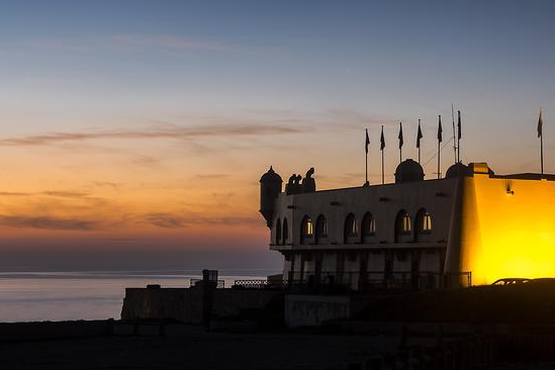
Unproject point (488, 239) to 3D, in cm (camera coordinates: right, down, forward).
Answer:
(1296, 334, 6957)

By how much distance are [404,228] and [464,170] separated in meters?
5.74

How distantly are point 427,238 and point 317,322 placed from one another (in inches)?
391

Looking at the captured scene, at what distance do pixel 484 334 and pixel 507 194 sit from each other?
4072cm

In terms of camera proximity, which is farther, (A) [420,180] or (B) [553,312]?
(A) [420,180]

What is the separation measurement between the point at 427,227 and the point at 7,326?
3369cm

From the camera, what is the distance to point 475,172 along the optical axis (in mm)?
69957

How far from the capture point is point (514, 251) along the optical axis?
230ft

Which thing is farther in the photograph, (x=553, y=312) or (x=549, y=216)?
(x=549, y=216)

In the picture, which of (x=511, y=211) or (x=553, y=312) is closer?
(x=553, y=312)

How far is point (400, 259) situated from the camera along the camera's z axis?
7605cm

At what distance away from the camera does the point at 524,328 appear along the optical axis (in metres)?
35.8

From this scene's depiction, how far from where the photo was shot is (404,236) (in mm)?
74963

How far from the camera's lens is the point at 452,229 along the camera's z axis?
6942cm

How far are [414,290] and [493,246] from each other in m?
6.00

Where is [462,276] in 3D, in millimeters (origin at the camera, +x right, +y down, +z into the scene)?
(11242, 5580, 69112)

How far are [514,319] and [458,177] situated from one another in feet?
66.0

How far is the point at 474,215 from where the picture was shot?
6933 cm

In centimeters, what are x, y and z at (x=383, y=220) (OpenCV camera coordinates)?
(714, 242, 7672)

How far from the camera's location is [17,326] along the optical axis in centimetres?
4715

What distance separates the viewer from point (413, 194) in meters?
73.9
